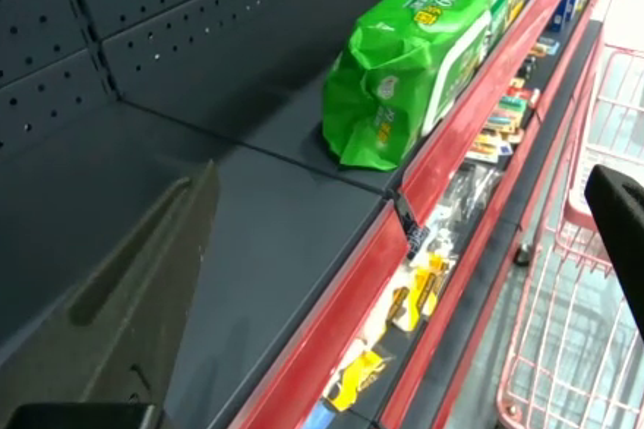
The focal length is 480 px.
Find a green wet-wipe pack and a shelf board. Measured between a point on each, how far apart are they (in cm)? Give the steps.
Green wet-wipe pack: at (413, 54), depth ≈ 31.1 cm
Shelf board: at (239, 208), depth ≈ 36.1 cm
Difference across the image ≈ 16.1 cm
Depth difference = 36.1 - 31.1 = 5.0 cm
Straight-line distance = √(difference across the image² + depth difference²) = √(16.1² + 5.0²) = 16.9 cm
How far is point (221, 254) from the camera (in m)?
0.331
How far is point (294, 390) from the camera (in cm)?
27.5
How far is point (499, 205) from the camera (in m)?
0.975
